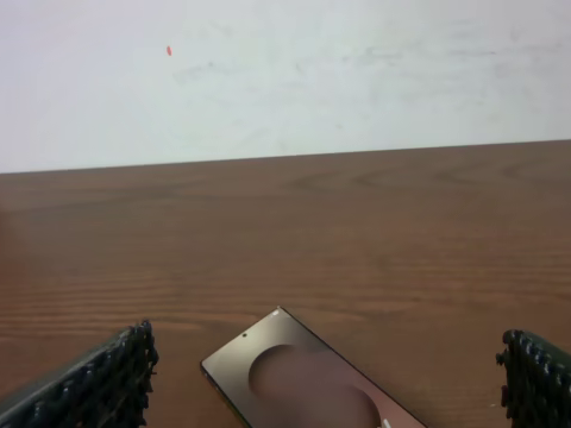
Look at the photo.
L/R offset to the phone from the tips? Tell me briefly.
It comes to 1.3 inches to the left.
How far does the TCP still need to travel forward to reach the level of the phone? Tell me briefly.
About 4.4 inches along the axis.
